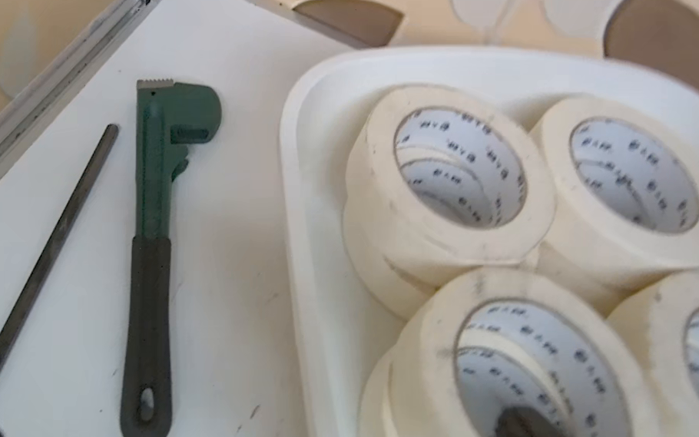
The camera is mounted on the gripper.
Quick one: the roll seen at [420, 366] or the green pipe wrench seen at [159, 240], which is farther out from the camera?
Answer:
the green pipe wrench
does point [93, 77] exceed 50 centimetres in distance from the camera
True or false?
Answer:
false
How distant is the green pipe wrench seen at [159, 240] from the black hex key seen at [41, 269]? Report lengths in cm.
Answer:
6.8 centimetres
